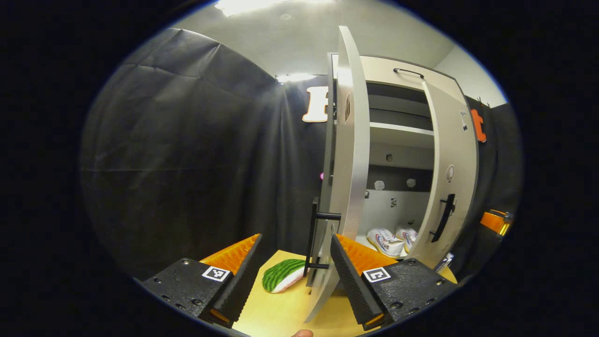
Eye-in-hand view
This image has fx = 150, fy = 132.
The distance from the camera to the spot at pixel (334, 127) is 0.351 m.
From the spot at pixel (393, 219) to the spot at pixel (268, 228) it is 0.741 m.
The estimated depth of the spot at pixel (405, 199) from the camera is 0.568 m.
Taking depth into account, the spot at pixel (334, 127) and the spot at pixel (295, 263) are 0.665 m apart.
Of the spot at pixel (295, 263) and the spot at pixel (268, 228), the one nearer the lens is the spot at pixel (295, 263).
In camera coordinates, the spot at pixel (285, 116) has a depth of 0.916 m.
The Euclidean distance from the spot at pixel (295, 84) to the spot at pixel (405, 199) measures 1.027 m.
